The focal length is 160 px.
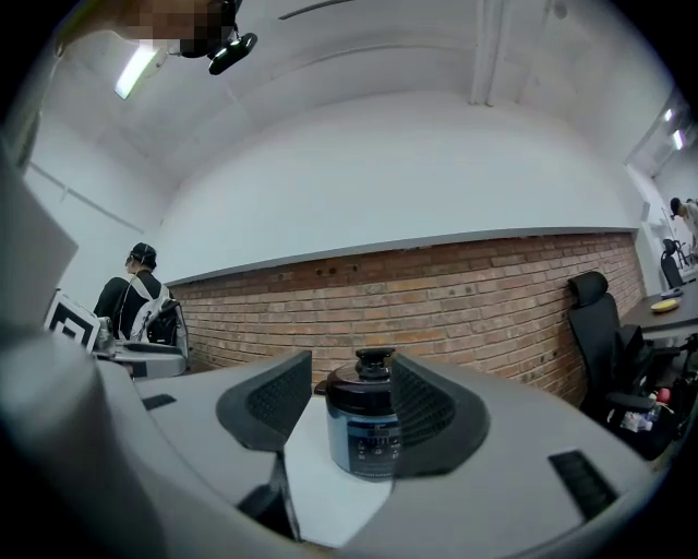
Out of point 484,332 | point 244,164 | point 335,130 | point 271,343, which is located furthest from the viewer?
point 244,164

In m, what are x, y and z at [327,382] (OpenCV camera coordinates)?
(-0.050, 0.236, 0.325)

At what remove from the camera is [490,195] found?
0.624 m

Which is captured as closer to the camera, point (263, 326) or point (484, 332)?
point (484, 332)

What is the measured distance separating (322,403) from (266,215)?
1.015 m

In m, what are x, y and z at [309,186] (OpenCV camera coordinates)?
(-0.237, -0.514, 0.872)

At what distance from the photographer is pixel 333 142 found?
3.175ft

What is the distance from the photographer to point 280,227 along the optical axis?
82.9 centimetres

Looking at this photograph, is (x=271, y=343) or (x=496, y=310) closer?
(x=496, y=310)

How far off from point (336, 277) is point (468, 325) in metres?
0.659

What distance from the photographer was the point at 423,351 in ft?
2.097

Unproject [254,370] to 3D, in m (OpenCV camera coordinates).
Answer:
(-0.042, 0.042, 0.061)

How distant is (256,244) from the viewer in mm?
839

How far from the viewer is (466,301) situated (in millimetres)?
653

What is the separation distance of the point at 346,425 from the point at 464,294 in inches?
27.47

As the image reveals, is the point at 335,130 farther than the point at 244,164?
No

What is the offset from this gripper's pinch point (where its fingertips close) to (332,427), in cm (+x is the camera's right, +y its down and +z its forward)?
(-3.0, 25.9, 16.2)

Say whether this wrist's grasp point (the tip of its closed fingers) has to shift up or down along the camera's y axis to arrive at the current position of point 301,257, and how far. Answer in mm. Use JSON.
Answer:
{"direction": "up", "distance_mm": 142}

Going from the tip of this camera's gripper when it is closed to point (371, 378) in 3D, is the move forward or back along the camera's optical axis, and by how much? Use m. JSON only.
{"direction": "forward", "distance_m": 0.208}

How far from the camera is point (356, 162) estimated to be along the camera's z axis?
33.63 inches

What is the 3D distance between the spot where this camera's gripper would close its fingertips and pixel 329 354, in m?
0.698

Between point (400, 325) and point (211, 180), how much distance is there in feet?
7.104

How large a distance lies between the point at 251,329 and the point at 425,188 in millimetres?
1207

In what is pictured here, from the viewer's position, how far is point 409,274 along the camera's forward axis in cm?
75.0

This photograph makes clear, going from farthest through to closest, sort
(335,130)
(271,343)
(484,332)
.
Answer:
(335,130)
(271,343)
(484,332)

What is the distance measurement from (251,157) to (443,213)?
1620 millimetres

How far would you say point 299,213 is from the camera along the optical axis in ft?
2.709
